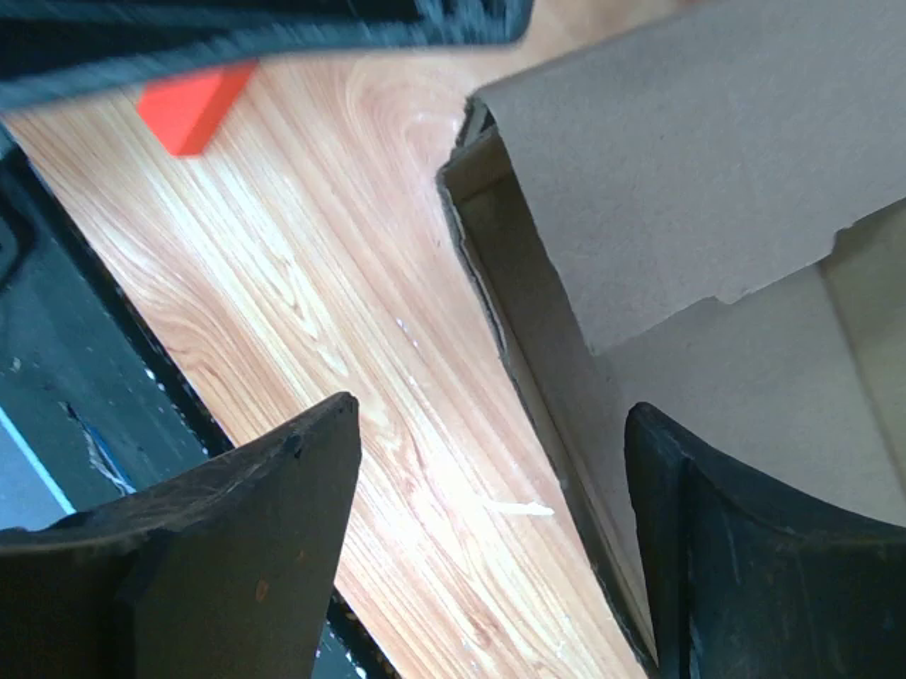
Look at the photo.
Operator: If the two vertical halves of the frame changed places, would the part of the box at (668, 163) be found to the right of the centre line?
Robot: no
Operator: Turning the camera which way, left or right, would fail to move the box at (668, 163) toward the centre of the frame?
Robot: left
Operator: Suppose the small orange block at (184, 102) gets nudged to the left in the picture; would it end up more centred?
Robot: no
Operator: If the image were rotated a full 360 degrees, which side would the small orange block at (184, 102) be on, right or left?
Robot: left
